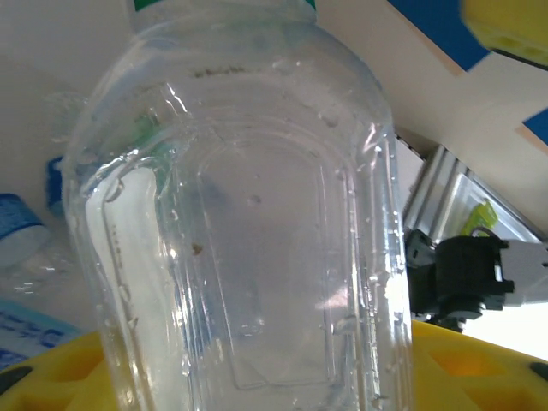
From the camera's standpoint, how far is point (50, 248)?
11.75 inches

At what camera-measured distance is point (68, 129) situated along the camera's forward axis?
324 millimetres

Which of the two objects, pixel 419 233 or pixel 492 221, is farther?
pixel 492 221

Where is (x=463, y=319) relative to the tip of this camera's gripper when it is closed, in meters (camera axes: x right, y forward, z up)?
(0.223, 0.302, -0.101)

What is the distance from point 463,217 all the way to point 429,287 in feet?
0.818

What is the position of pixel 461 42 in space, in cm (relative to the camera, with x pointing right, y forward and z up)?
(28.4, 50.8, 24.8)

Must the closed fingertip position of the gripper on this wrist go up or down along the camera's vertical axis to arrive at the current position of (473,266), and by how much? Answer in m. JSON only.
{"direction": "down", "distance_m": 0.032}

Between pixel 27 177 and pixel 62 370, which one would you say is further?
pixel 27 177

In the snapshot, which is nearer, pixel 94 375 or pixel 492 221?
pixel 94 375

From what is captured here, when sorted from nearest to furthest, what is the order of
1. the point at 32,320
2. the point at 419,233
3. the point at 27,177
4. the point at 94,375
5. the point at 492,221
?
1. the point at 94,375
2. the point at 32,320
3. the point at 27,177
4. the point at 419,233
5. the point at 492,221

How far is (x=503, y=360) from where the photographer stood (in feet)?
0.212

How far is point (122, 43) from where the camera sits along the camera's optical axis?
45.6 cm

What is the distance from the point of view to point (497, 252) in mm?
357

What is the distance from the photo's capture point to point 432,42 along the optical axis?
529 millimetres

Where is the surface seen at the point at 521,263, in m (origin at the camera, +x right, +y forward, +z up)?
(0.255, 0.344, -0.060)

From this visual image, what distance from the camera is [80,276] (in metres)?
0.333

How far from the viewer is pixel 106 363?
0.066 meters

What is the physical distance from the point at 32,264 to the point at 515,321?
680mm

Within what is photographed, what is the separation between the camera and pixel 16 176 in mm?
345

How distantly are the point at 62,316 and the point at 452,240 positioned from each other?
0.420m

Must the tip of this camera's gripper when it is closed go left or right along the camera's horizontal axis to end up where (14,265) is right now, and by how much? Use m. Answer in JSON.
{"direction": "left", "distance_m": 0.220}

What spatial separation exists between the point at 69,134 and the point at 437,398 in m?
0.365

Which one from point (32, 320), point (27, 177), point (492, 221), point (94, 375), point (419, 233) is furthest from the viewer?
point (492, 221)

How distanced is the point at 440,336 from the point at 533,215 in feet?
2.455

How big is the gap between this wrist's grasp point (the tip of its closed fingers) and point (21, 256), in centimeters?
28.7

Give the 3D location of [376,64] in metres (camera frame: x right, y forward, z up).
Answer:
(0.183, 0.602, 0.252)

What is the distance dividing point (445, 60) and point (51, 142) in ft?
1.846
